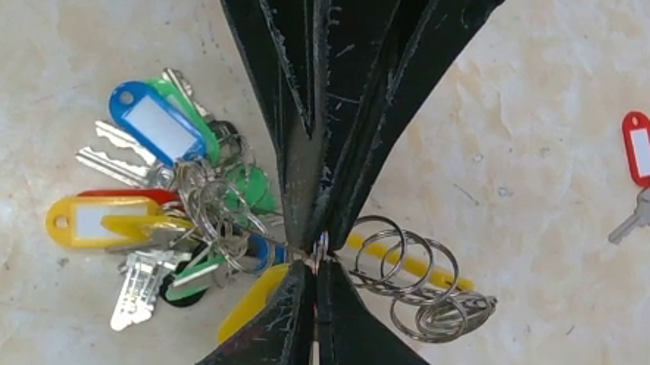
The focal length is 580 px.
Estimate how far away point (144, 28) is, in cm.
26.5
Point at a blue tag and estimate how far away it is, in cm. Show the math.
Location: (140, 111)
Edges: (115, 88), (195, 158)
Apparent size = √((195 - 115)² + (158 - 88)²) = 106 px
Physical size ≈ 4.7 cm
Depth = focal length · physical size / apparent size = 580 · 4.7 / 106 = 25.7 cm
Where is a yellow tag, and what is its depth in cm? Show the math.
Location: (75, 220)
Edges: (103, 196), (103, 246)
Apparent size = 246 - 196 = 50 px
Physical size ≈ 2.2 cm
Depth = focal length · physical size / apparent size = 580 · 2.2 / 50 = 25.5 cm
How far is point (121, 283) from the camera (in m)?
0.25
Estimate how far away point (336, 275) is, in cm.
13.0
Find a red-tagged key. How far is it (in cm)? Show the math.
Location: (637, 125)
Edges: (634, 113), (649, 186)
Apparent size = √((649 - 634)² + (186 - 113)²) = 75 px
Physical size ≈ 4.8 cm
Depth = focal length · physical size / apparent size = 580 · 4.8 / 75 = 37.1 cm
